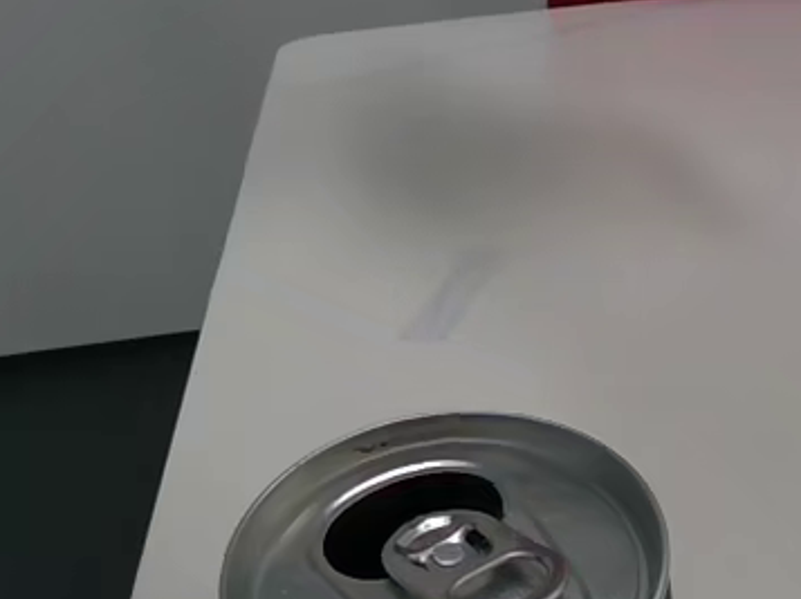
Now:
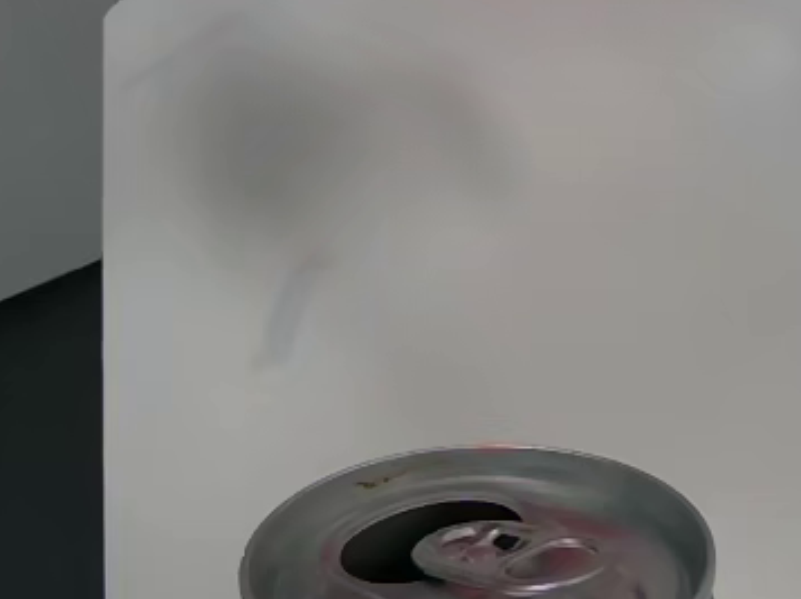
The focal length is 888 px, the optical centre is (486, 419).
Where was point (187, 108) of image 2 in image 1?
[353, 118]
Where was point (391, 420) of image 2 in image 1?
[582, 422]
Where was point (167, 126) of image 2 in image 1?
[328, 127]
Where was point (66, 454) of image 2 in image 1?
[64, 519]
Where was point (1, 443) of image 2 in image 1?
[0, 492]
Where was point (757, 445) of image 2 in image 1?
out of view
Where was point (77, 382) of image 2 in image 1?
[100, 451]
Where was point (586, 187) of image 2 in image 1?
out of view
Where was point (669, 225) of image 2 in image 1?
out of view
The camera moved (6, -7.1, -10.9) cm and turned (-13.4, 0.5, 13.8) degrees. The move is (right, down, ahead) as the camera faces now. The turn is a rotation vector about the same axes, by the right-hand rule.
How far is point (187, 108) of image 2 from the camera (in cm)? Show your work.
In image 1: (353, 118)
Lens distortion: small
With the camera's turn undone = (353, 118) rotated by (13.4, -0.5, -13.8) degrees = (227, -88)
Parallax in y = -88 - 108 = -196 px
Pixels from centre = -88 - 419 = -507 px
Depth = (focal length · move down - pixels from centre · move ahead) / parallax = (888 · (-7.1) - (-507) · (-10.9)) / (-196) = (-6304.8 - 5526.3) / (-196) = -11831.1 / (-196) = 60.4 cm
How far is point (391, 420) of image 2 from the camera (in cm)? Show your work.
In image 1: (582, 422)
Lens distortion: small
With the camera's turn undone = (582, 422) rotated by (13.4, -0.5, -13.8) degrees = (549, 190)
Parallax in y = 190 - 420 = -230 px
Pixels from centre = 190 - 419 = -229 px
Depth = (focal length · move down - pixels from centre · move ahead) / parallax = (888 · (-7.1) - (-229) · (-10.9)) / (-230) = (-6304.8 - 2496.1) / (-230) = -8800.9 / (-230) = 38.3 cm
